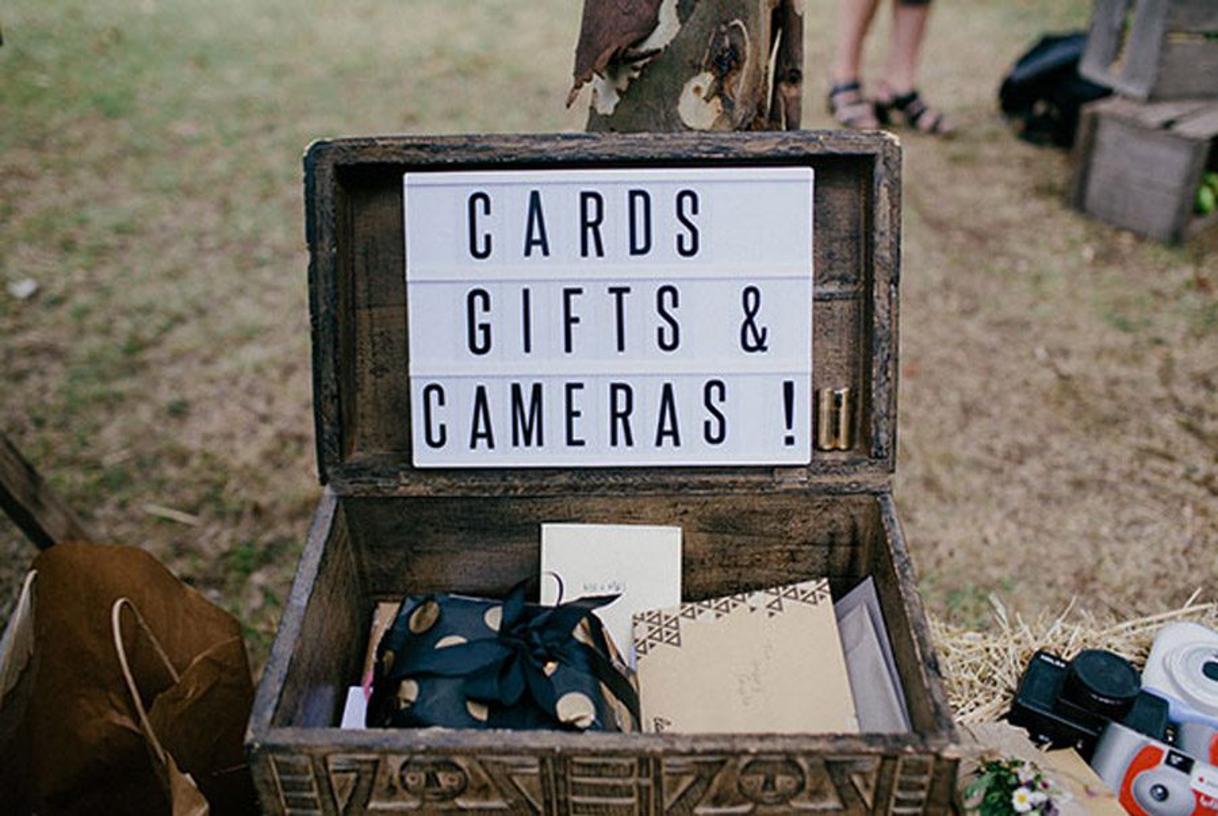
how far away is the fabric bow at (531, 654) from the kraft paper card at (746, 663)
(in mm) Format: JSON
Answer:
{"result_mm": 166}
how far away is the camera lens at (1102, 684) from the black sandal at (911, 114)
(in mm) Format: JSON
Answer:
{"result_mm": 2084}
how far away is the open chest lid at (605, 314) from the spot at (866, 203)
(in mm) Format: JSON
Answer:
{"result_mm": 204}
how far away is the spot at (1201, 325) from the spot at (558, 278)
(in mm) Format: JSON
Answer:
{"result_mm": 1388}
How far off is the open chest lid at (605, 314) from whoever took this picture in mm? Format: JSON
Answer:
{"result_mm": 1149}
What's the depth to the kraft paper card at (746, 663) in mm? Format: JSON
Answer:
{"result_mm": 1133}
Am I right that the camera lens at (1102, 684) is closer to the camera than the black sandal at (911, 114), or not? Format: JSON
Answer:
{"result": true}
